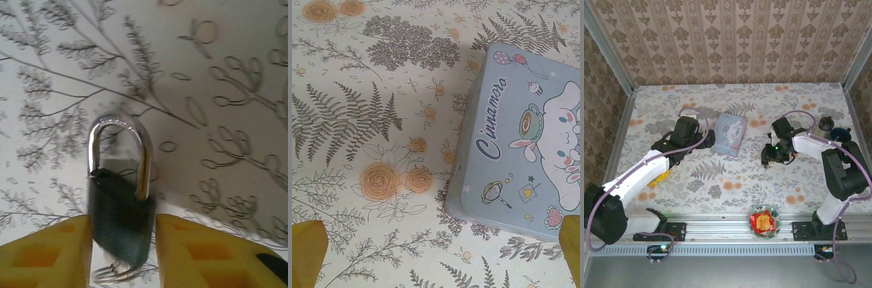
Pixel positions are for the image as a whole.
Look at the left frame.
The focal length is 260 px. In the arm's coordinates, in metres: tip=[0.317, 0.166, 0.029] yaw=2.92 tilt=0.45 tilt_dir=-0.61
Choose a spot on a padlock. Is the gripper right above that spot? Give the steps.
Padlock: at (117, 218)
Spot straight below the gripper: (125, 224)
Gap right in the image ≈ -0.003 m
Gap up in the image ≈ 0.001 m
Image right, in the arm's axes = (cos(yaw), sin(yaw)) = (cos(2.92), sin(2.92)) = (-0.976, 0.220)
Image up, in the arm's axes = (-sin(yaw), cos(yaw)) = (-0.220, -0.976)
Move = gap right · image right + gap up · image up = -0.003 · (-0.976, 0.220) + 0.001 · (-0.220, -0.976) = (0.003, -0.002) m
Target = tip + move = (0.317, 0.166) + (0.003, -0.002) = (0.320, 0.164) m
Length of the move = √(0.003² + (-0.002)²) = 0.004 m
Lined up (within 0.02 m)? 0.004 < 0.02, so yes
